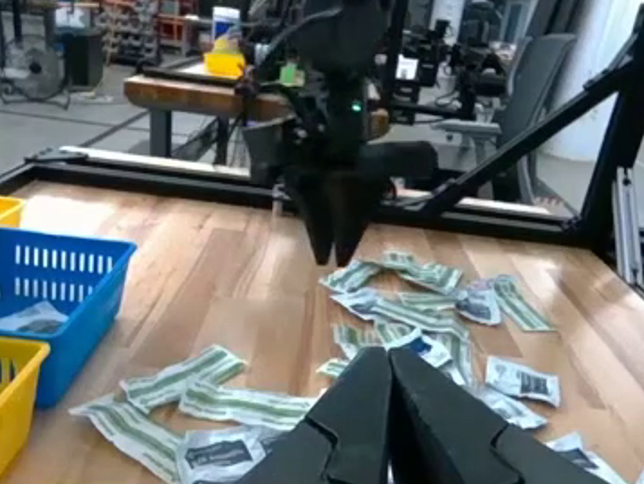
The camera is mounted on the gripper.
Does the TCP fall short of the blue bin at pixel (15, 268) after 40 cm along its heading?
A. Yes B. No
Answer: B.
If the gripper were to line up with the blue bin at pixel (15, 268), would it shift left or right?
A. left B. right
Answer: A.
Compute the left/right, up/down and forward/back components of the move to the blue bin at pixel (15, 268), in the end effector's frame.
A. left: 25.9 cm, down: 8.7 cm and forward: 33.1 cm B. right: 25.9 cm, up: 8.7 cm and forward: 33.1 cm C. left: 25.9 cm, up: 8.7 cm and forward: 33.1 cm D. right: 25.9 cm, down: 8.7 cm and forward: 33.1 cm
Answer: A.
